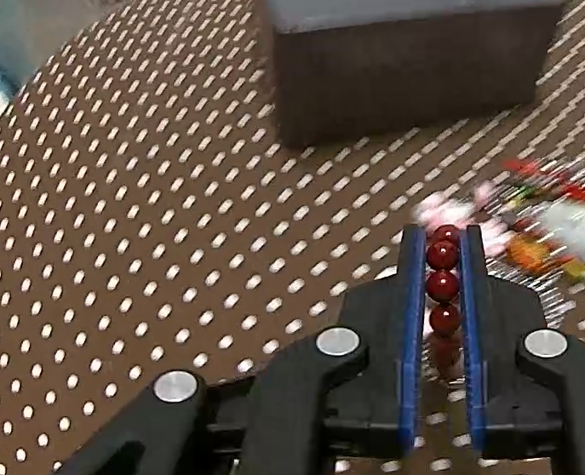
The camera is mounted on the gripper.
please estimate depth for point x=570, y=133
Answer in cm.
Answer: 24.6 centimetres
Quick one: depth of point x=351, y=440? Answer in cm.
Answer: 7.7 centimetres
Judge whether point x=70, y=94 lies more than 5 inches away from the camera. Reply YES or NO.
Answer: YES
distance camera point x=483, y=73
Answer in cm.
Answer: 22.9 centimetres
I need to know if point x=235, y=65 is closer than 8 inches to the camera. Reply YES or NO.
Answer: NO
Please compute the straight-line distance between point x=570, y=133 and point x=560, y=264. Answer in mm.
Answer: 92 millimetres
